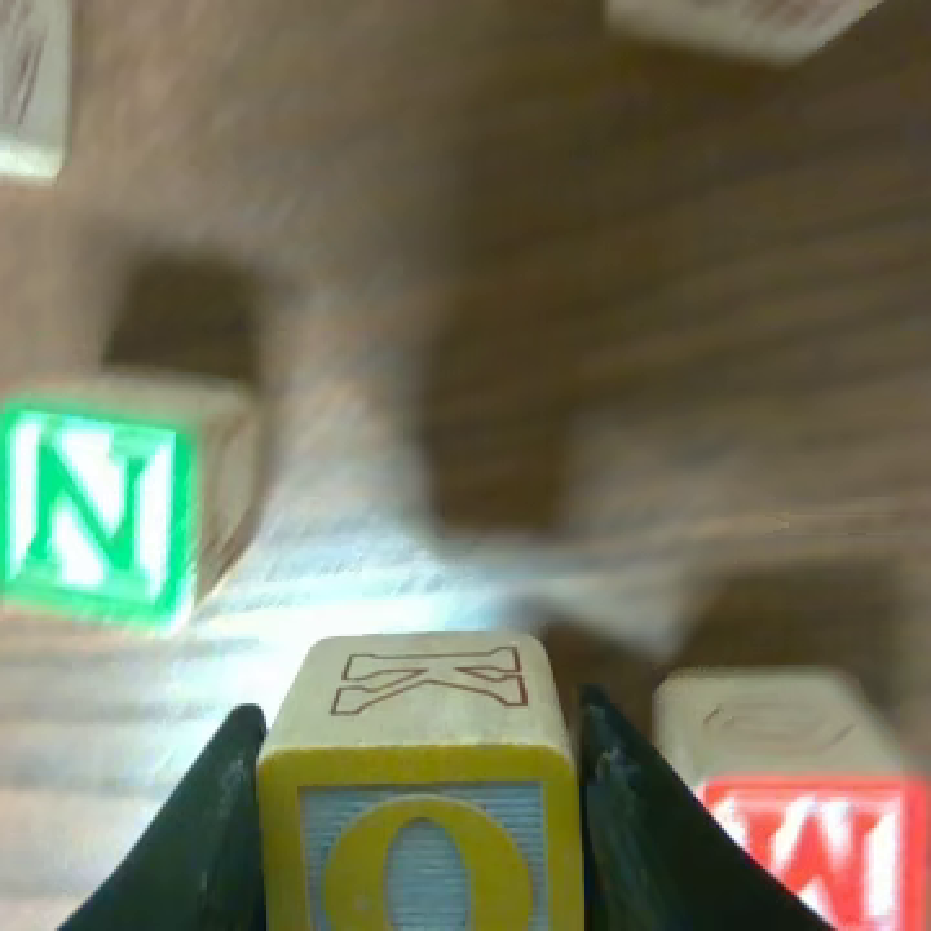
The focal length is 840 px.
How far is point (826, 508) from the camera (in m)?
0.135
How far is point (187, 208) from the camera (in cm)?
13.9
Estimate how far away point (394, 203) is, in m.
0.134
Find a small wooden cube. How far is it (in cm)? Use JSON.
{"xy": [417, 764], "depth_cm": 7.7}
